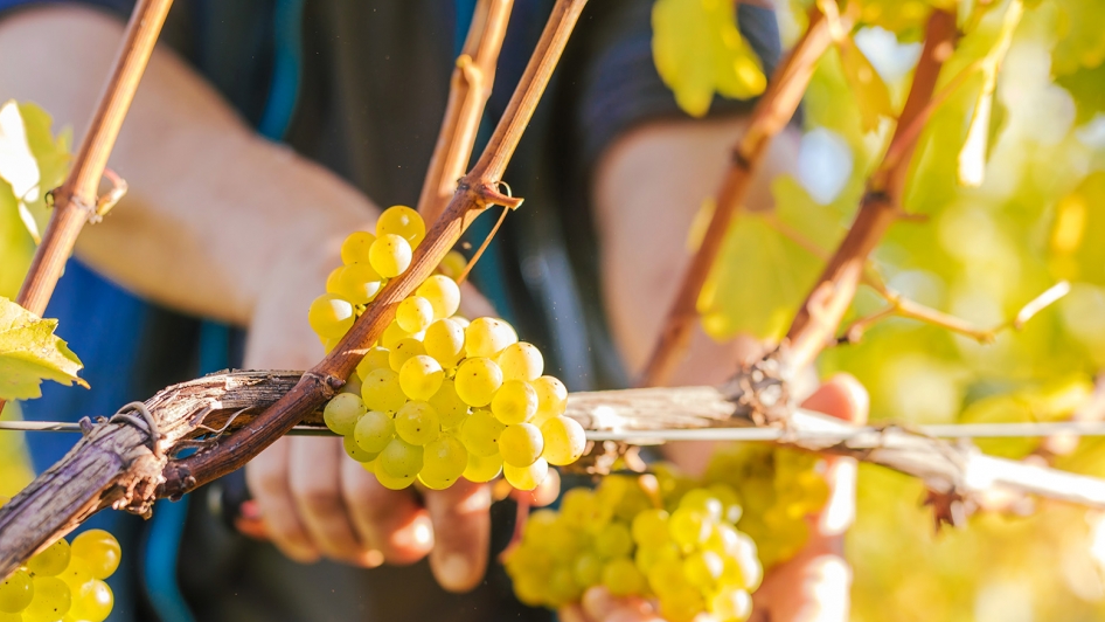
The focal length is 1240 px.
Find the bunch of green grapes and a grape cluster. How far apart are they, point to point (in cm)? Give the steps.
Bunch of green grapes: at (444, 384), depth ≈ 35.6 cm
Grape cluster: at (674, 536), depth ≈ 48.5 cm
Gap across the image ≈ 10.5 cm
Depth gap = 48.5 - 35.6 = 12.9 cm
Total distance = √(gap across the image² + depth gap²) = √(10.5² + 12.9²) = 16.6 cm
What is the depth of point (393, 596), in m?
0.68
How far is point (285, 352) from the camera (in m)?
0.49
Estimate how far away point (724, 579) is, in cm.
47.7
